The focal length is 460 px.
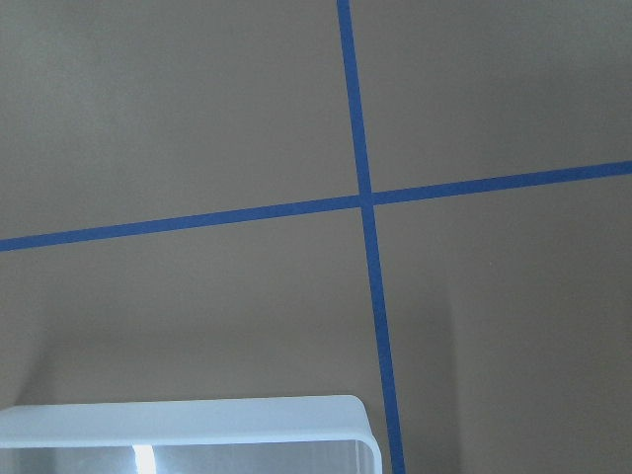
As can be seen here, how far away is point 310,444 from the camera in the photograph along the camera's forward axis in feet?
1.20

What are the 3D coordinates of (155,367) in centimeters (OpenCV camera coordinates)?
(-13.3, 10.6, 38.1)

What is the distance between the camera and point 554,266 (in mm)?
351

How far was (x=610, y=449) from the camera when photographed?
1.129 feet

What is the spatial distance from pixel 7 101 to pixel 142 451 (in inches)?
12.70

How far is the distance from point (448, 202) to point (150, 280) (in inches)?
9.88

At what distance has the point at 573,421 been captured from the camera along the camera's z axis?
0.35m

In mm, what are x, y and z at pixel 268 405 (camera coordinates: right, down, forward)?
(-37, 126, 349)

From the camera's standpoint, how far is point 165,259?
0.38 m

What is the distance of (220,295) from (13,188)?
0.21m

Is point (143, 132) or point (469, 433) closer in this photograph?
point (469, 433)

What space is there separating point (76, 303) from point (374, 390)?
10.19 inches

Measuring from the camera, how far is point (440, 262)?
0.36 metres

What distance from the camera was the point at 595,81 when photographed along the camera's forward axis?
0.35 metres

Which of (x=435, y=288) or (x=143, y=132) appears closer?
(x=435, y=288)

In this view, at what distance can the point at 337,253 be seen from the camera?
36.8cm

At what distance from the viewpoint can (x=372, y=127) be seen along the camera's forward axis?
0.37m

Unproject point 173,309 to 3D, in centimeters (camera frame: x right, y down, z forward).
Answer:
(-11.8, 5.8, 38.0)

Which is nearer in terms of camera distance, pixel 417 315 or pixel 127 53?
pixel 417 315

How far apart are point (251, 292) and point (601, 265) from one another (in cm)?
27.2

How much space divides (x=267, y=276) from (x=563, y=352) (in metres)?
0.24
